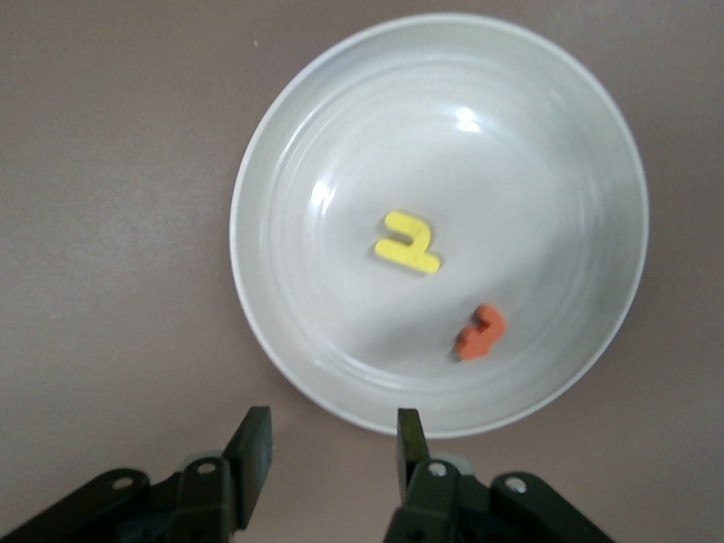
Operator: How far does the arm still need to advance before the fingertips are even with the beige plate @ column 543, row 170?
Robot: 70 millimetres
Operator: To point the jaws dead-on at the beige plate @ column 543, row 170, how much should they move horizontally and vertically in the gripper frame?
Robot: Right by 102 millimetres, up by 105 millimetres
